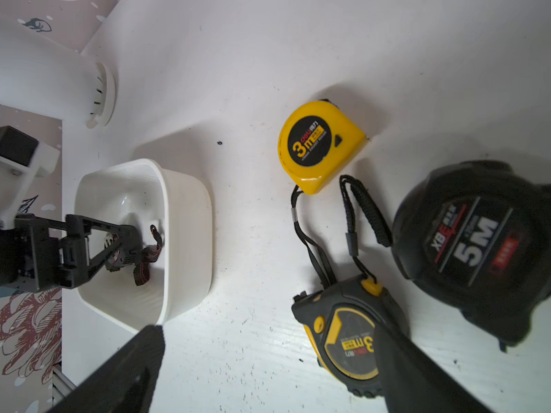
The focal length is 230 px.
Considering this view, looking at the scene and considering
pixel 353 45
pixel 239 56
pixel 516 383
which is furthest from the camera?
pixel 239 56

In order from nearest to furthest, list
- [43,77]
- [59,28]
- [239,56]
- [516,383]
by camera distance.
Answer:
[516,383], [239,56], [43,77], [59,28]

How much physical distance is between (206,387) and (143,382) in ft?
0.746

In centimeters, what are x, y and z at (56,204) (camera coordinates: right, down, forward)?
(-58.8, -0.6, 59.7)

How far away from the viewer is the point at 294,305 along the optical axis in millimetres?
171

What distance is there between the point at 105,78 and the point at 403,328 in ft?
1.750

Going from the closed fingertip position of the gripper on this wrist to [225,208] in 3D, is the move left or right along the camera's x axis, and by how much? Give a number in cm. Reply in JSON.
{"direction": "left", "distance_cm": 5.3}

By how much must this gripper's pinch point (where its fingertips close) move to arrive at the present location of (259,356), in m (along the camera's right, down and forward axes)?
(-0.013, 0.086, 0.130)

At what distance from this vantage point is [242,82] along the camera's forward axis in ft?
0.805

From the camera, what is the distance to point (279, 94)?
0.220 meters

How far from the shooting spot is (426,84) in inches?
6.20

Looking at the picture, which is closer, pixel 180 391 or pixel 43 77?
pixel 180 391

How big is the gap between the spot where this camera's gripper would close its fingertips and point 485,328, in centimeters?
10.3

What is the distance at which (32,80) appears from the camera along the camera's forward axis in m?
0.318

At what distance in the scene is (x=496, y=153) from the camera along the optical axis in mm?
139

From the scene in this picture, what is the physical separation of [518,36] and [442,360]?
183mm

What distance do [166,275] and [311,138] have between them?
16.3cm

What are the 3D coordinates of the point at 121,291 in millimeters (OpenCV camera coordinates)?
(-222, 114, 325)

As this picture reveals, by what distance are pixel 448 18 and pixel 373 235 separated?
13.9cm

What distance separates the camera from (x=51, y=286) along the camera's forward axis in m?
0.211

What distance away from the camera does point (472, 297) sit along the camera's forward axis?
4.44 inches

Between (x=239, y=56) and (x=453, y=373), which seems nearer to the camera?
(x=453, y=373)

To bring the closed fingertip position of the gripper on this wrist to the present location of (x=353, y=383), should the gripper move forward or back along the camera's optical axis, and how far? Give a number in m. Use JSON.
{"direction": "forward", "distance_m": 0.050}

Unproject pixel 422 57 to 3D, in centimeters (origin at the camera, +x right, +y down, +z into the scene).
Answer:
(9.9, -9.4, 15.9)

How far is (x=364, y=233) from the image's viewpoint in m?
0.177

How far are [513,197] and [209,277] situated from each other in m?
0.244

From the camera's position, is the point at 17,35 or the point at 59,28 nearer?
the point at 17,35
